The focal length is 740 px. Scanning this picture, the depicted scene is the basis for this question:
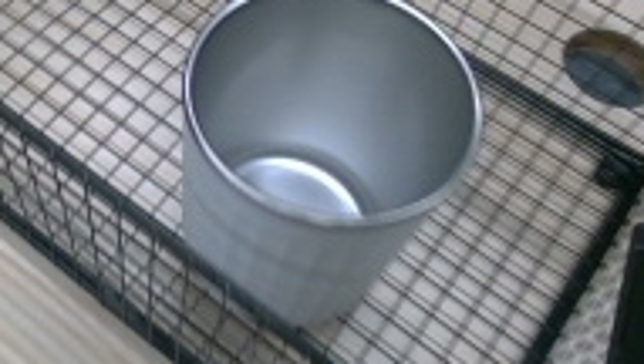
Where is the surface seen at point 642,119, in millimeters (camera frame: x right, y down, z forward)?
(149, -29, 381)

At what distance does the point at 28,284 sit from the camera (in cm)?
28.1

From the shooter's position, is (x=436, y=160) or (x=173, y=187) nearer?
(x=436, y=160)

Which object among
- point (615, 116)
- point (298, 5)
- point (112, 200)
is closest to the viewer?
point (112, 200)

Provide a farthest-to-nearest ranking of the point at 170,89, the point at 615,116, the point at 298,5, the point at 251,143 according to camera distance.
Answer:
the point at 615,116, the point at 170,89, the point at 251,143, the point at 298,5

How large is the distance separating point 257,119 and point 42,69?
116 mm

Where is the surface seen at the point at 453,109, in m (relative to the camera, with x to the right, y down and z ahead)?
(0.041, -0.023, 0.247)

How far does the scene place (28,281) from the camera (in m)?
0.28

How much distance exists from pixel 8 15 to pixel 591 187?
0.943ft

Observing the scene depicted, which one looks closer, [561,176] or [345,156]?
[345,156]

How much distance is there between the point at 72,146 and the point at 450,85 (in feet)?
0.54

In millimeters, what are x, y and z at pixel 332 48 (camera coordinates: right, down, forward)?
(2, -48, 272)

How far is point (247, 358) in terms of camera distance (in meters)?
0.28

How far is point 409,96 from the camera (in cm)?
26.8

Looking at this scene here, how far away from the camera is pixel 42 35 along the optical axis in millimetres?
343

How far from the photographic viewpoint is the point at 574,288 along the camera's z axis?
32.3 cm

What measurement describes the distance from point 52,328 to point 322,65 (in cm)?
14.6

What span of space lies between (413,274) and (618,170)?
0.377 ft

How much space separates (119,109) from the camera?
33.0cm

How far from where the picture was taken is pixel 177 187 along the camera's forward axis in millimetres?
313

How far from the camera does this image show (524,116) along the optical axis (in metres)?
0.37

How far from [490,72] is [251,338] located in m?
0.18

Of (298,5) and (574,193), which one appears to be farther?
(574,193)
